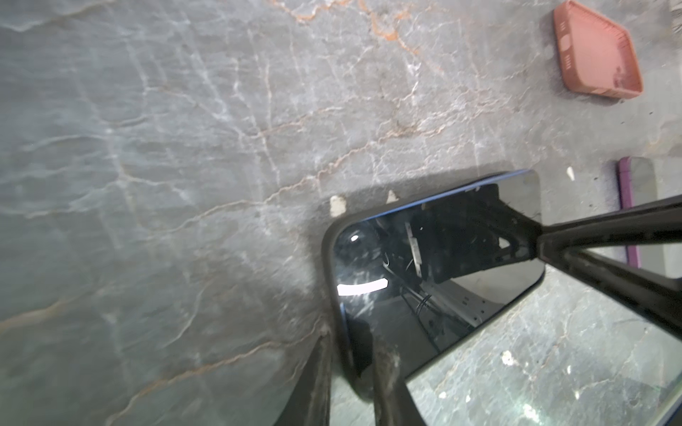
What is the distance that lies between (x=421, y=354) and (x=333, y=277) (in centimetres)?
5.7

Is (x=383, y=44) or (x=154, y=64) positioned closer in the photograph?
(x=154, y=64)

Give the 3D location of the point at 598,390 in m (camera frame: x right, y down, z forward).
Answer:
(0.206, 0.140, 0.196)

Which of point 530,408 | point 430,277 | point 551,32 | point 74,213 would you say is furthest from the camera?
point 551,32

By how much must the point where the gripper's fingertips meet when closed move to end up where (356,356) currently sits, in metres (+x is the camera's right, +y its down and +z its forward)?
(0.004, 0.006, 0.005)

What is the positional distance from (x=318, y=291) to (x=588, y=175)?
270mm

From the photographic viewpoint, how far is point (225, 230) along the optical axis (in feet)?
0.287

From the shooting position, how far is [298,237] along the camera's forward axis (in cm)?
9.9

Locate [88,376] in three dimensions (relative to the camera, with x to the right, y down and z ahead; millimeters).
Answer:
(-76, 45, 69)

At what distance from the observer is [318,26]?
0.111 metres

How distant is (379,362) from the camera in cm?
7.7

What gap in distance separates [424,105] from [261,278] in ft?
0.394

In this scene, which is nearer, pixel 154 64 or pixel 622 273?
pixel 154 64

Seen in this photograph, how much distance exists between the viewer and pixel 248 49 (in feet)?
0.316

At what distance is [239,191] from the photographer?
0.297 ft

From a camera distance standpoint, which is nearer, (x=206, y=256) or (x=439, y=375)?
(x=206, y=256)

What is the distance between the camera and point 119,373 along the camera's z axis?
0.072 meters

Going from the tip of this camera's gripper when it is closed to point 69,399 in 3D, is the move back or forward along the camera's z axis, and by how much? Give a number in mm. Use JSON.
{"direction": "back", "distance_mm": 27}

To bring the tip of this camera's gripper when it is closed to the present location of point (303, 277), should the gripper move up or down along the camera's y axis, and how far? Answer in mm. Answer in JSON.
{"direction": "up", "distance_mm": 25}

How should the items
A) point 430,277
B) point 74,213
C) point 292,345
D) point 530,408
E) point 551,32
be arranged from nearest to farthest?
point 74,213
point 292,345
point 430,277
point 530,408
point 551,32

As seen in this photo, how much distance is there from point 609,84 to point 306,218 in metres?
0.355

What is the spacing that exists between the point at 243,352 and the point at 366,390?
5.4 cm

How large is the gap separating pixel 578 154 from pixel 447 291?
0.202 meters

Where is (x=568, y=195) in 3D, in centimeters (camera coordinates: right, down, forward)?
(18.6, -1.2, 20.1)

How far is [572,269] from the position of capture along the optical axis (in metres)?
0.140

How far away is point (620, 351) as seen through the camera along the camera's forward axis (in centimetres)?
21.9

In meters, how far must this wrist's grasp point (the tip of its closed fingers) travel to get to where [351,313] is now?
0.012
